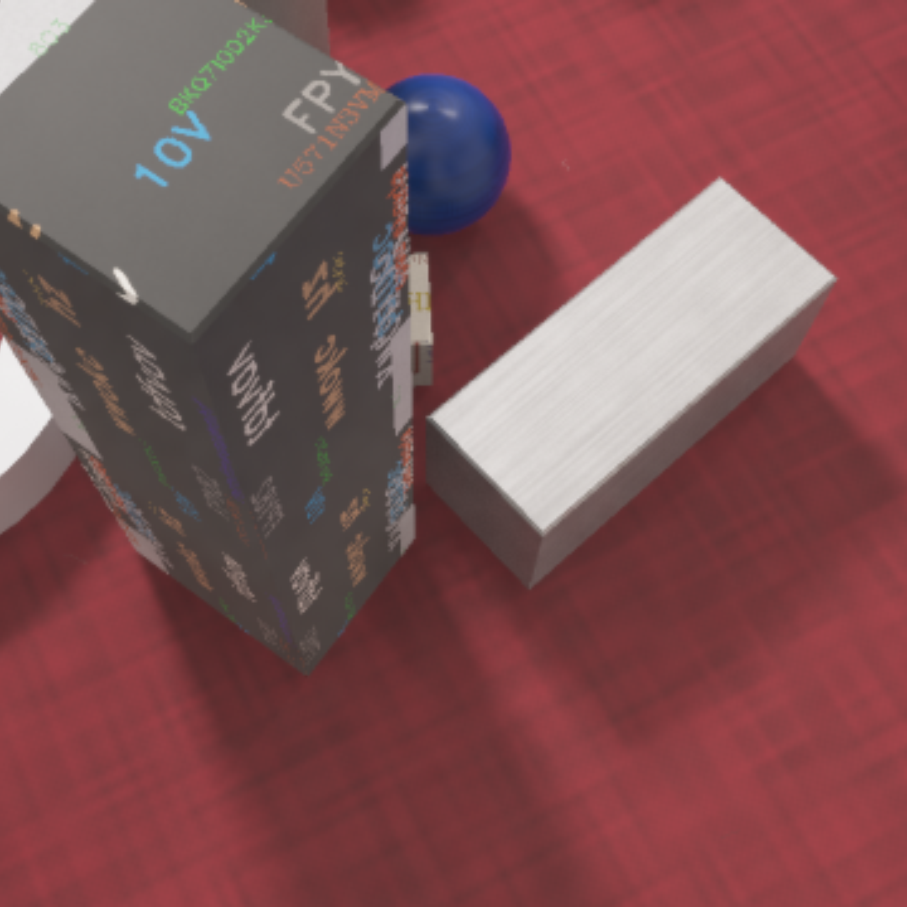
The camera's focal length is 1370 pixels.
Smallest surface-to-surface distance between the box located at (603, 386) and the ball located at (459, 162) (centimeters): 3.9
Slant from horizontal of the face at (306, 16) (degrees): 89
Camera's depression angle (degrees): 68
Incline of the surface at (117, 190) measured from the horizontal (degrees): 0
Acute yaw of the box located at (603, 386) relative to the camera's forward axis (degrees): 45
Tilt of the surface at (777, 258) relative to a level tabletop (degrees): 0
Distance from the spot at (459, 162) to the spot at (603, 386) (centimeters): 6.9
